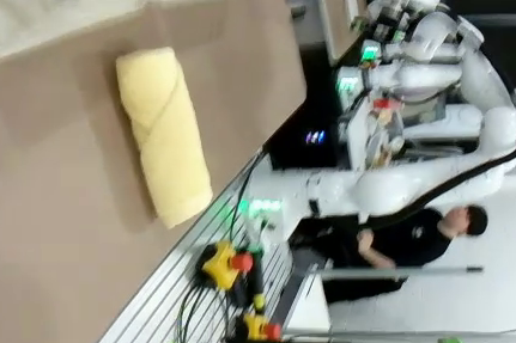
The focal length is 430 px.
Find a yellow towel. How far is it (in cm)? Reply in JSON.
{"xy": [156, 99], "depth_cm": 45.9}
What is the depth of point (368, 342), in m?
0.85
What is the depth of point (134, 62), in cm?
43.8
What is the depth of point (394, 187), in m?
0.95
